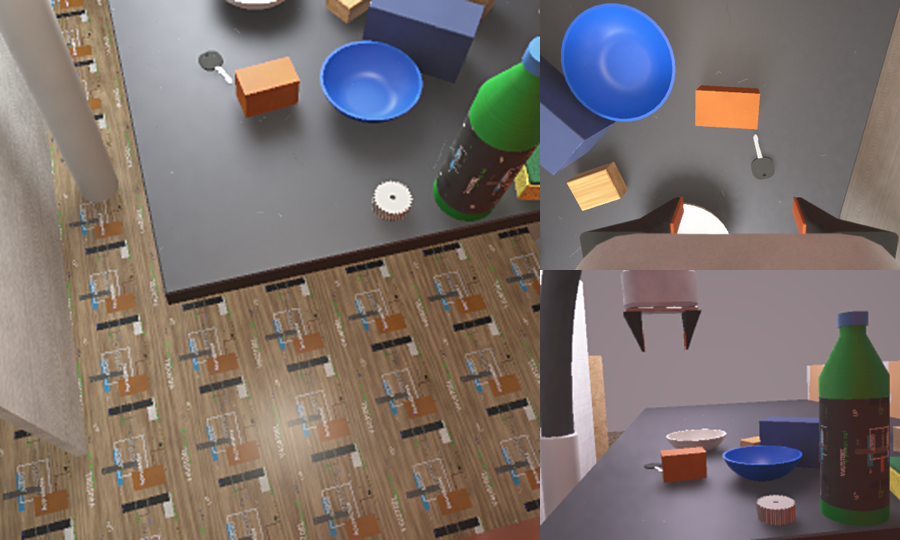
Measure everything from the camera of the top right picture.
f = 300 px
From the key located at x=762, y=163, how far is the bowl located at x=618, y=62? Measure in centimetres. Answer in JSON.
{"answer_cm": 19.8}
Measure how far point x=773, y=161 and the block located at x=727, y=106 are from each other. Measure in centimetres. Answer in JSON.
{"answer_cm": 9.9}
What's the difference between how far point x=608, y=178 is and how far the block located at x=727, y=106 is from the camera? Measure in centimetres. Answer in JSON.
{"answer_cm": 5.0}
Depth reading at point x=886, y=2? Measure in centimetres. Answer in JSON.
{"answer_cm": 29.8}
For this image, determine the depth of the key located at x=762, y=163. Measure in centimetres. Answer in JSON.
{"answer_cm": 35.6}
